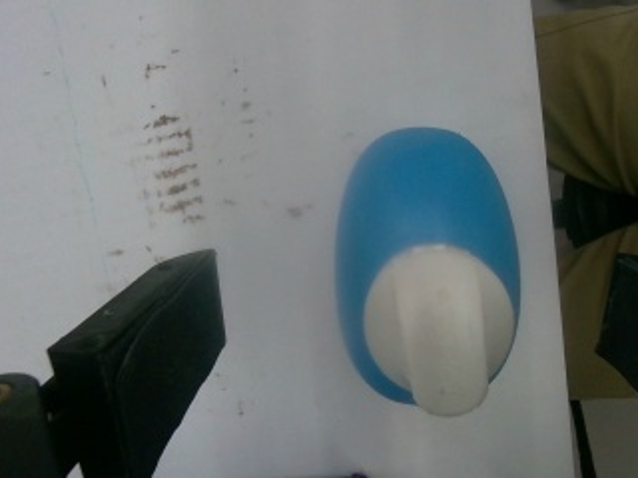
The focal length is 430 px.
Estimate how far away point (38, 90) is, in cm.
28.4
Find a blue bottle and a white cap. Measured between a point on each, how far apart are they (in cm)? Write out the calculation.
Blue bottle: at (427, 200), depth ≈ 11.1 cm
White cap: at (437, 323), depth ≈ 8.6 cm
Gap in the image plane ≈ 2.7 cm
Depth gap = 11.1 − 8.6 = 2.5 cm
Straight-line distance = √(gap in the image plane² + depth gap²) = √(2.7² + 2.5²) = 3.7 cm
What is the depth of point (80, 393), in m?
0.061
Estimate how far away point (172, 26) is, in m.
0.275
